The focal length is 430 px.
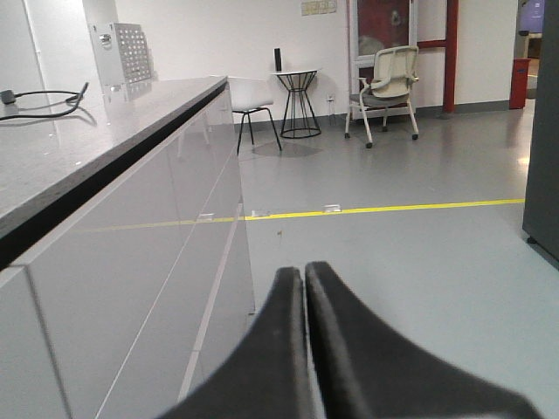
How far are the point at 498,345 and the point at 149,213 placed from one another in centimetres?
135.0

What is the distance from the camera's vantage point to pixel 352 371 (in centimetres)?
6.7

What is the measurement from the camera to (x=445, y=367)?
0.223 ft

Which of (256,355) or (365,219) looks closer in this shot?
(256,355)

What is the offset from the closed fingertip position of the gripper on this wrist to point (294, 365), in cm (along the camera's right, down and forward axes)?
(0.3, -0.4, -5.5)

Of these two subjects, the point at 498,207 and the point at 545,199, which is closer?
the point at 545,199

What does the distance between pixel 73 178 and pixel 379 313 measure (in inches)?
58.02

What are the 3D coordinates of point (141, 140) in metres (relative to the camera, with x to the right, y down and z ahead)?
(-0.187, -0.074, 0.616)

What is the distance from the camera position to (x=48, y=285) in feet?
1.22

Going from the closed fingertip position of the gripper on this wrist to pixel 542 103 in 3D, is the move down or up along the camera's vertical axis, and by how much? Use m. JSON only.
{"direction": "up", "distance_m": 0.411}

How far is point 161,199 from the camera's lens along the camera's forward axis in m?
0.68

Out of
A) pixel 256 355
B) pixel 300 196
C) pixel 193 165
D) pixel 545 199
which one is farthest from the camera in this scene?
pixel 300 196

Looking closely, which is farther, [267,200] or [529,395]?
[267,200]

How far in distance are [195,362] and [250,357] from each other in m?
0.81

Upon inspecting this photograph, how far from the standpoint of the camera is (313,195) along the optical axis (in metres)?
3.00

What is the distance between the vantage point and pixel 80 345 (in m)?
0.42

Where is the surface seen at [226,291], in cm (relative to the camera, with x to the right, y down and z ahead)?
(-12.2, 26.9, 116.5)

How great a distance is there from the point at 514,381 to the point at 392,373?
1.54 meters

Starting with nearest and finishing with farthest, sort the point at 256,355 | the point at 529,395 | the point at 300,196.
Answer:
1. the point at 256,355
2. the point at 529,395
3. the point at 300,196

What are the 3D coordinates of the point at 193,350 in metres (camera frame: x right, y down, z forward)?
(-0.146, 0.295, 0.804)

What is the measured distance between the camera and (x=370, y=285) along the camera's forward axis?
1.87m

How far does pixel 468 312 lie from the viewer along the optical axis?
1.64 meters

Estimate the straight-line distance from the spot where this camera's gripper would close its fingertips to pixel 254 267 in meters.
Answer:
2.02

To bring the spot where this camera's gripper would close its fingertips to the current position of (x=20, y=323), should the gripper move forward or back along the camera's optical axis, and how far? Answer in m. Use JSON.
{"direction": "forward", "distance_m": 0.212}

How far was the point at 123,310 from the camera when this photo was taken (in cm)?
51.5

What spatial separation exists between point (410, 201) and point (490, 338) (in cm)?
130.9

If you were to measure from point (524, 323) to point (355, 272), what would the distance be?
2.221 ft
